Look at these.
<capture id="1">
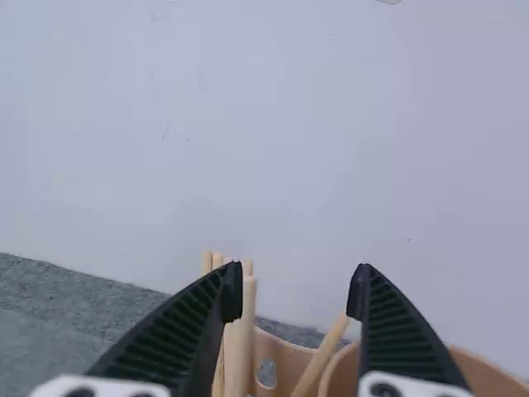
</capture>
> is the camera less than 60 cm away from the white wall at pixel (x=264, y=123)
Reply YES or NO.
YES.
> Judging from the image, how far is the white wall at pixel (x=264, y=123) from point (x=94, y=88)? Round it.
17 cm.
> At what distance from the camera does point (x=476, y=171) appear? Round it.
33 cm.
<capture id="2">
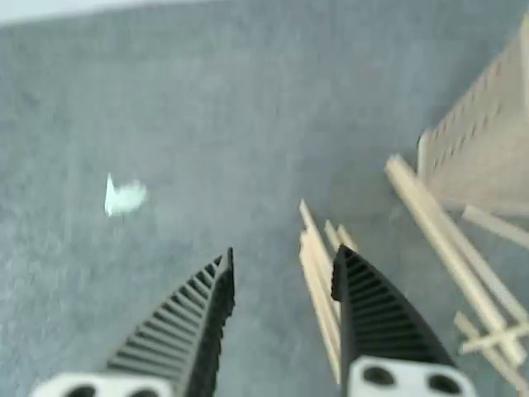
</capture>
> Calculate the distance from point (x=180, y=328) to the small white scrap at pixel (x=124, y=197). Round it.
28 cm.
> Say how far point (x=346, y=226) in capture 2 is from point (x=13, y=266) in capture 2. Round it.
30 cm.
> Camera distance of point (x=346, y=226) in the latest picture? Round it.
33 cm.
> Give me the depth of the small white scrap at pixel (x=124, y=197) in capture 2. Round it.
35 cm.
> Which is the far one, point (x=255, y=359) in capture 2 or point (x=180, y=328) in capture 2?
Point (x=255, y=359) in capture 2.
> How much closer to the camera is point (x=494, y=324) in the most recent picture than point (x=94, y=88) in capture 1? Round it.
6 cm.
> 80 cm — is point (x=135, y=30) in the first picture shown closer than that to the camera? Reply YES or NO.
YES.
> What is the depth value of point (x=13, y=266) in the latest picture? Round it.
34 cm.
